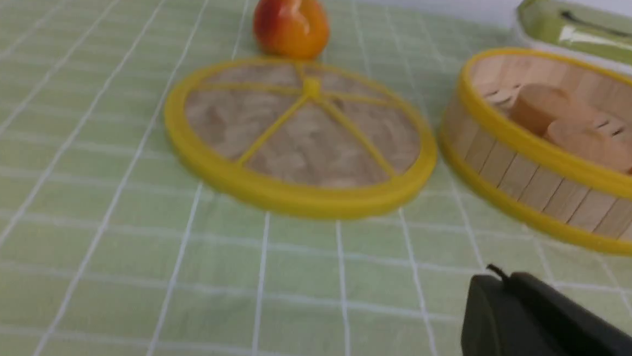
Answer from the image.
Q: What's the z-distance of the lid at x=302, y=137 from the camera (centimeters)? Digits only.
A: 35.5
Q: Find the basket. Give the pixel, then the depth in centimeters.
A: x=530, y=181, 35.5 centimeters
